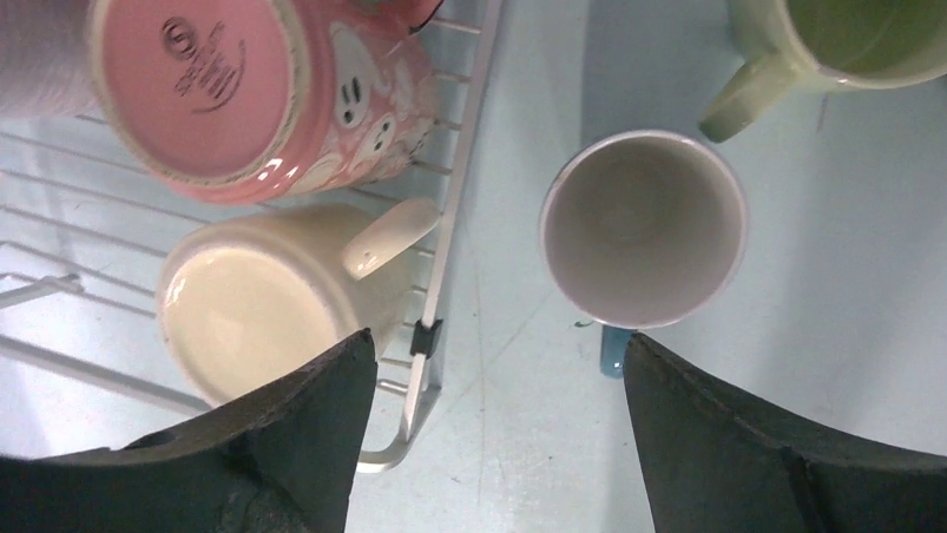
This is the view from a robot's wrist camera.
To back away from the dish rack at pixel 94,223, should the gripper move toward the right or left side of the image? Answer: right
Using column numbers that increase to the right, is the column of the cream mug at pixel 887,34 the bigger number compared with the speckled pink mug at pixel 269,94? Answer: yes
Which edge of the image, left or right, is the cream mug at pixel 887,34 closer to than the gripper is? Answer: right
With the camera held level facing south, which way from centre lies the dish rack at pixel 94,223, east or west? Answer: east
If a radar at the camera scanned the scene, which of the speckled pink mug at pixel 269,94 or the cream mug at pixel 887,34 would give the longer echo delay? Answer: the cream mug
